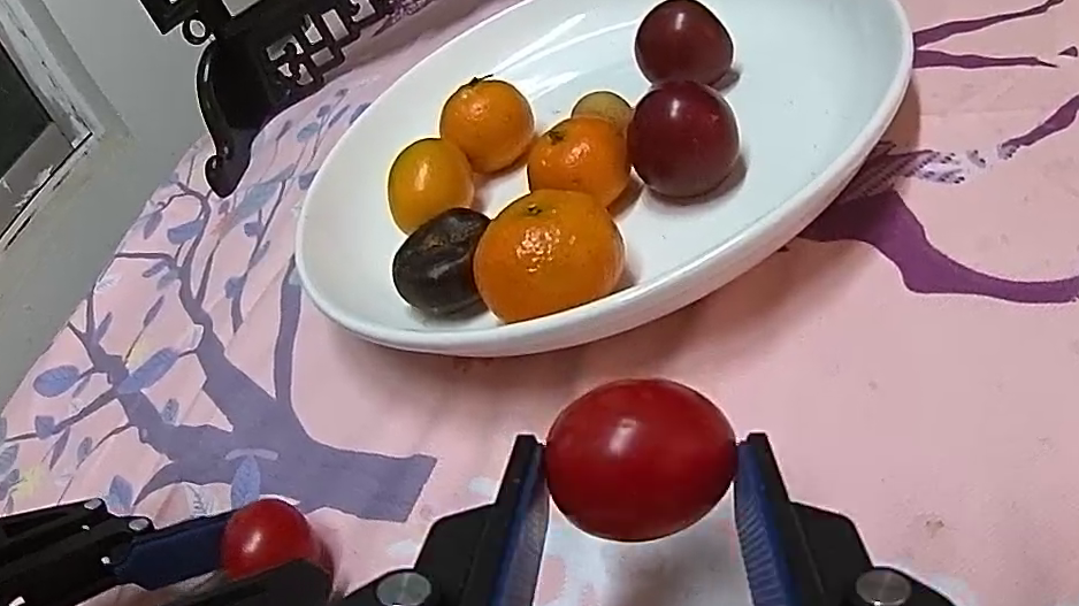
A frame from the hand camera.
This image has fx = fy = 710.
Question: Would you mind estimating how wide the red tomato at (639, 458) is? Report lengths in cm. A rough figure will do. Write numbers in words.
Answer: three centimetres

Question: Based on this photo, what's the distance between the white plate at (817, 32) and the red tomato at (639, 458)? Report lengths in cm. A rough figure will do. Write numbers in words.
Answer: twenty-three centimetres

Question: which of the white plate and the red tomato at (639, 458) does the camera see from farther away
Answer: the white plate

